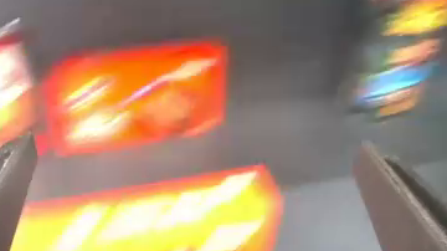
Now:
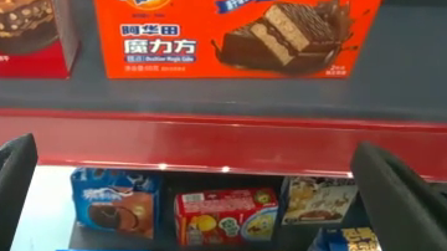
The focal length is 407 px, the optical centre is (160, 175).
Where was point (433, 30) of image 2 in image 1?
[318, 213]
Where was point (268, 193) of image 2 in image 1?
out of view
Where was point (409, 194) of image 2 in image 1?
on the gripper
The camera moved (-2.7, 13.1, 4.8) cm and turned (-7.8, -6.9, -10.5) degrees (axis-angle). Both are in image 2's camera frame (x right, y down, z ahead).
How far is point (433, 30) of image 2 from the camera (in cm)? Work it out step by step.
Match in image 1: (318, 213)
Lens distortion: small
Without the rotation = (318, 213) rotated by (7.8, 6.9, 10.5) degrees = (370, 192)
Disparity in y = 192 - 30 = 162 px
Pixels from centre = 192 - 175 = 17 px
Depth = (focal length × move down - pixels from centre × move ahead) / disparity = (407 × 13.1 - 17 × 4.8) / 162 = (5331.7 - 81.6) / 162 = 5250.1 / 162 = 32.4 cm
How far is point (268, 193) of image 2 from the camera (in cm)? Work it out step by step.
Match in image 1: out of view, so can't triangulate
Depth by eye ≈ 58.4 cm
